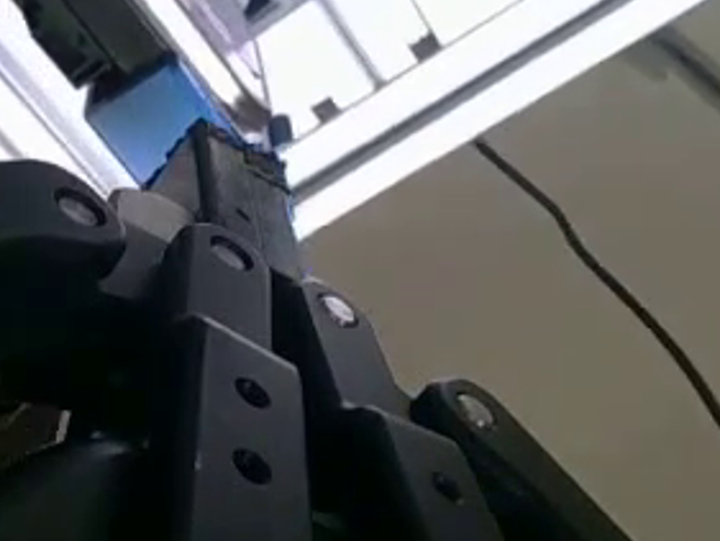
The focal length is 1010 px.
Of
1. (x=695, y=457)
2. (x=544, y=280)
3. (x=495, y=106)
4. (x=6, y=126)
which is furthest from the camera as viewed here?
(x=695, y=457)

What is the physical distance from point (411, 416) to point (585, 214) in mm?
1283

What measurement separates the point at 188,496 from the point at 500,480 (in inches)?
1.66

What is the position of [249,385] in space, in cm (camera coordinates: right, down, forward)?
(-1.0, 1.1, 9.2)

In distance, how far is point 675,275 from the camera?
1.437m

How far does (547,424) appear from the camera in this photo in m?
1.595

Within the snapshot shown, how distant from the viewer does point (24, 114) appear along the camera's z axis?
1.113ft

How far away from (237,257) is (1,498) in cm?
5.1

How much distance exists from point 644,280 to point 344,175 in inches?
44.59

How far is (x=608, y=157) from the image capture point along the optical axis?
4.314 feet

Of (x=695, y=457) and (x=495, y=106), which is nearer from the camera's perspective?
(x=495, y=106)

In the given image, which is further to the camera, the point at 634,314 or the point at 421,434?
the point at 634,314

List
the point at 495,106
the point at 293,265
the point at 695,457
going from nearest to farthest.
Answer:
the point at 293,265 < the point at 495,106 < the point at 695,457

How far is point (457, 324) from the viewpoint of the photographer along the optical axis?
57.25 inches

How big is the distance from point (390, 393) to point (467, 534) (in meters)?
0.028

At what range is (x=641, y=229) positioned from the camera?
138.7 centimetres

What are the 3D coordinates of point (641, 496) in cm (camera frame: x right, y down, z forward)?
(43.7, 35.6, 170.5)

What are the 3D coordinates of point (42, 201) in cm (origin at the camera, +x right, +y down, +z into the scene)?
(-3.3, -0.7, 10.0)

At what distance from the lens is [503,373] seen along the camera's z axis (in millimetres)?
1522

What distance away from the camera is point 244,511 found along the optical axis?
0.249ft

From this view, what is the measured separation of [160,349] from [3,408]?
19mm

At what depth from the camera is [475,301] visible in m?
1.434
